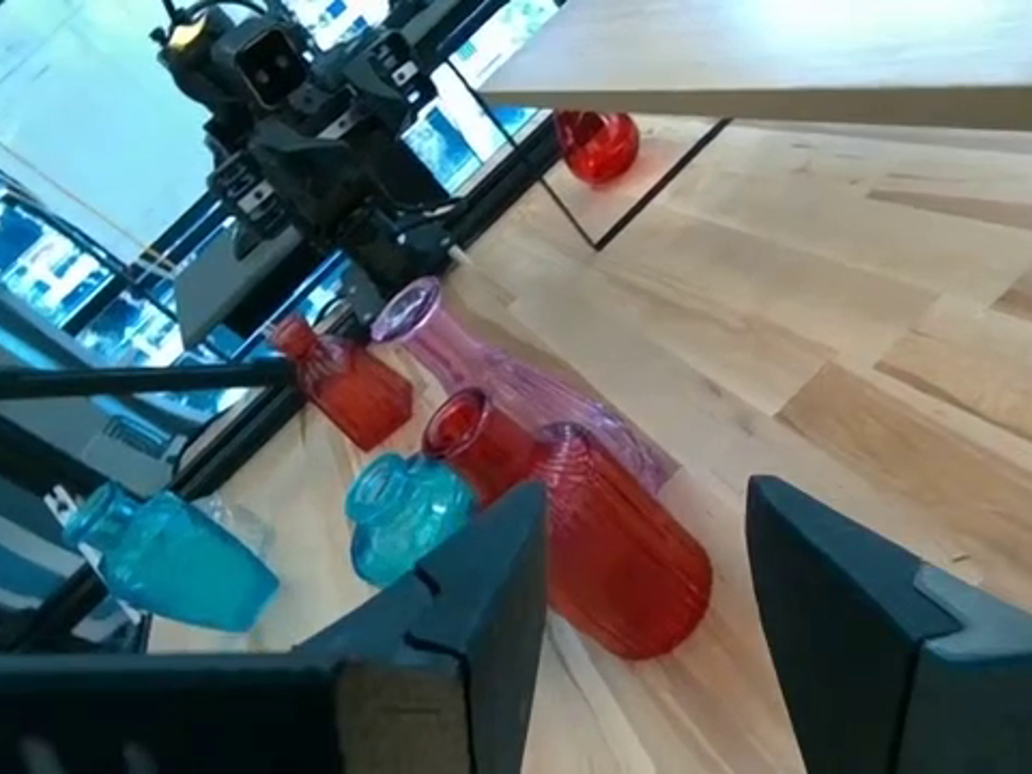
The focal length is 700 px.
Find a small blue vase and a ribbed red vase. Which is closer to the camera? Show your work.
Small blue vase: pixel (185, 572), depth ≈ 45.5 cm
Ribbed red vase: pixel (476, 439), depth ≈ 22.5 cm
Comparison: 22.5 < 45.5
Answer: ribbed red vase
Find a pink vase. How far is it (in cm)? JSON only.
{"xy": [467, 364], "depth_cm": 27.2}
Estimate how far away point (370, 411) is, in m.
0.538
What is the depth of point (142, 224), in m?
2.787
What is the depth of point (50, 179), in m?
2.634
